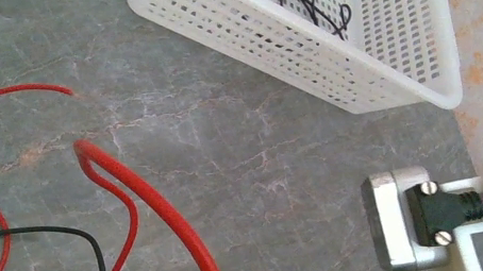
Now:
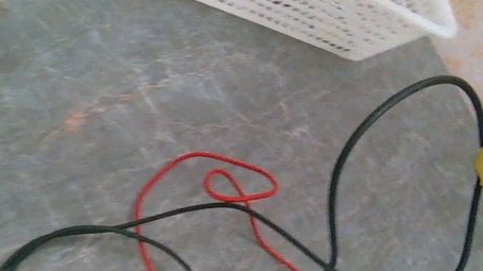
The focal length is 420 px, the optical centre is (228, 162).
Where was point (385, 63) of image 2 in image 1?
[389, 117]
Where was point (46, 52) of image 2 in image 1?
[16, 82]
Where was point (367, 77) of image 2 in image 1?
[366, 131]
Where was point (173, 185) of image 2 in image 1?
[124, 233]
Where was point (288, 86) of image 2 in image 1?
[274, 135]
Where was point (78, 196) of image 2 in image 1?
[18, 236]
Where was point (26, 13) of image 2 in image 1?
[4, 39]
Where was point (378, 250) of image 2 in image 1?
out of view
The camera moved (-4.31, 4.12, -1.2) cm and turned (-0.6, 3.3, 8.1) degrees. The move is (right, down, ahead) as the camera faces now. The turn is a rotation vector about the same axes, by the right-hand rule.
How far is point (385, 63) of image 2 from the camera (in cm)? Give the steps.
Match in image 1: (389, 117)
Lens distortion: small
With the camera's turn undone = (389, 117) rotated by (0.6, -3.3, -8.1) degrees = (354, 93)
Disparity in x = 354 - 385 = -31 px
Pixels from centre = 354 - 228 = 126 px
Depth = (focal length * move right - pixels from centre * move ahead) / disparity = (420 * (-4.31) - 126 * (-1.2)) / (-31) = (-1810.2 - (-151.2)) / (-31) = -1659 / (-31) = 53.5 cm
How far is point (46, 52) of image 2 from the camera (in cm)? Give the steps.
Match in image 1: (16, 82)
Lens distortion: small
With the camera's turn undone = (16, 82) rotated by (0.6, -3.3, -8.1) degrees = (-26, 108)
Disparity in x = -26 - 46 = -72 px
Pixels from centre = -26 - 228 = -254 px
Depth = (focal length * move right - pixels from centre * move ahead) / disparity = (420 * (-4.31) - (-254) * (-1.2)) / (-72) = (-1810.2 - 304.8) / (-72) = -2115 / (-72) = 29.4 cm
